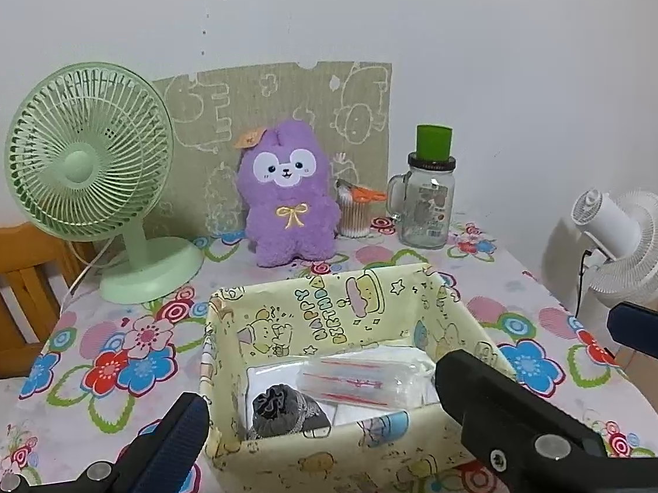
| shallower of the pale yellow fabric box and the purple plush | The pale yellow fabric box |
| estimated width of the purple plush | 0.12 m |
